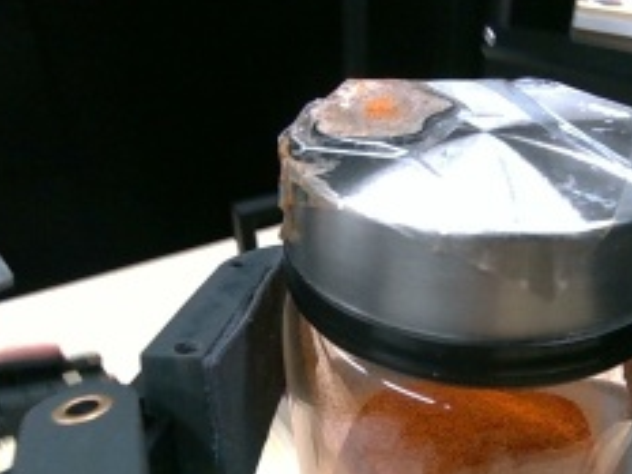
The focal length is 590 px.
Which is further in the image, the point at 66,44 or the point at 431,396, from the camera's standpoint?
the point at 66,44

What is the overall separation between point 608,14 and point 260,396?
6.183 feet

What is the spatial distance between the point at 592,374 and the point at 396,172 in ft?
0.11

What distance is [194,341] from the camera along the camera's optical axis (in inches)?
2.98

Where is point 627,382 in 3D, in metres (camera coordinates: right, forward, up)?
(0.040, 0.071, -0.019)

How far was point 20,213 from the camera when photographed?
4.494ft

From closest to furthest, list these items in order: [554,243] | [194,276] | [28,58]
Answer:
[554,243] < [194,276] < [28,58]

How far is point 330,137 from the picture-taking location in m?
0.08

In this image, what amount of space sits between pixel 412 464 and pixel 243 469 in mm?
24

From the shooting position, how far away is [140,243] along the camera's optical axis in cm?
152.5

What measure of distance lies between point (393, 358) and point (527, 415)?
0.69 inches

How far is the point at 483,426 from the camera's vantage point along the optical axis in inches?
2.73

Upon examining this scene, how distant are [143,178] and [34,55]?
331 millimetres

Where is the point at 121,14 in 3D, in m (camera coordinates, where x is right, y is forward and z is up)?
(-0.394, 1.307, 0.459)

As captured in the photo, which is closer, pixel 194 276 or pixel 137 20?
pixel 194 276

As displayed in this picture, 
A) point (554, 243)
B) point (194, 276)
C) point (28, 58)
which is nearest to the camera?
point (554, 243)

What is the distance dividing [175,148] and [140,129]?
0.09 m

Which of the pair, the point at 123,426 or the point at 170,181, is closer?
the point at 123,426

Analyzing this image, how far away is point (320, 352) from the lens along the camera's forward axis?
0.259 feet

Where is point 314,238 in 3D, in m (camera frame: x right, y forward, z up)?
(0.000, 0.073, 0.000)

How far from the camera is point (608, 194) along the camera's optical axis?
0.07 meters

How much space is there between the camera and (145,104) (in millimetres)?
1399

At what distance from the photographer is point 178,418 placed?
7.4 centimetres
